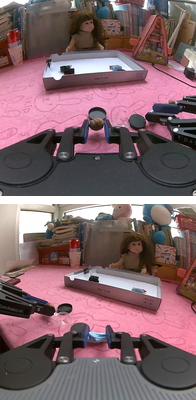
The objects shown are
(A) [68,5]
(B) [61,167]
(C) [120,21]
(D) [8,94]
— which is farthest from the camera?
(C) [120,21]

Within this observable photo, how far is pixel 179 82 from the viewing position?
0.353 metres

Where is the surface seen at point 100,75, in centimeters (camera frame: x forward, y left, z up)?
(28.6, -0.6, 5.6)

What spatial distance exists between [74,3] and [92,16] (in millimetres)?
204

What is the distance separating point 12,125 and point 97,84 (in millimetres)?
230

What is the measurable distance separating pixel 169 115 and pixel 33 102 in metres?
0.274

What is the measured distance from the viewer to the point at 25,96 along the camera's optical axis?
245mm

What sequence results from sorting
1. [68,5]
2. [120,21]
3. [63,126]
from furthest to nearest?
[120,21] → [68,5] → [63,126]

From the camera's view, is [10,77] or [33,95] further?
[10,77]

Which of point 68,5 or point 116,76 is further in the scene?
point 68,5

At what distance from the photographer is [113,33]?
1.885ft

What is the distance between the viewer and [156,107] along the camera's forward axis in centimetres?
19.1

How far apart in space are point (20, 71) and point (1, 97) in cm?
17.6

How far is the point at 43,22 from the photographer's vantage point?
0.425 metres

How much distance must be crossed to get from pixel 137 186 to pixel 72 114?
0.187m

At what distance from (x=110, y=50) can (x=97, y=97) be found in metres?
0.317

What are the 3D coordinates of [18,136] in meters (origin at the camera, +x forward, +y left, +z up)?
(0.156, 0.143, -0.069)

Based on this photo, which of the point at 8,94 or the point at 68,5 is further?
the point at 68,5

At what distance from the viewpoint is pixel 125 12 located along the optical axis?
51.5 cm

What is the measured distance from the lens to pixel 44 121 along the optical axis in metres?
0.191

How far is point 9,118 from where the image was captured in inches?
7.23

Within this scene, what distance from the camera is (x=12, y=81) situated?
0.305 metres

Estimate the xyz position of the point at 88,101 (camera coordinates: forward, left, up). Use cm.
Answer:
(24.2, 2.1, -0.7)
